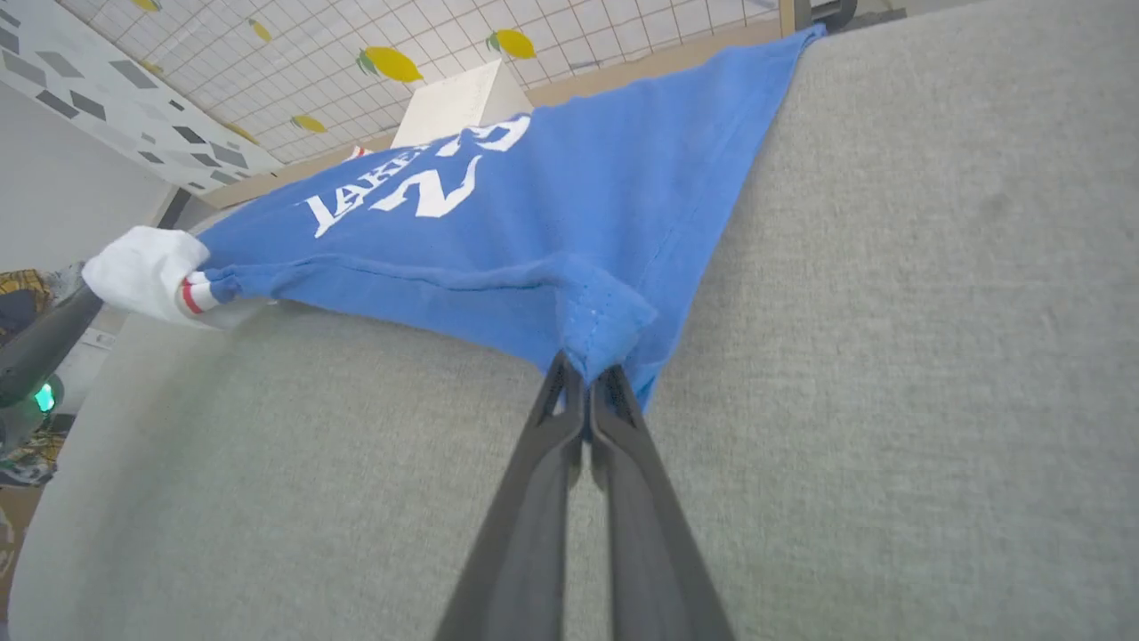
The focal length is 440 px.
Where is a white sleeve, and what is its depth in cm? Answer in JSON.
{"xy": [143, 272], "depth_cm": 24.4}
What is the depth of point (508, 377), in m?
0.201
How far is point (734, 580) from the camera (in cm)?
13.3
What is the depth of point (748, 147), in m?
0.198
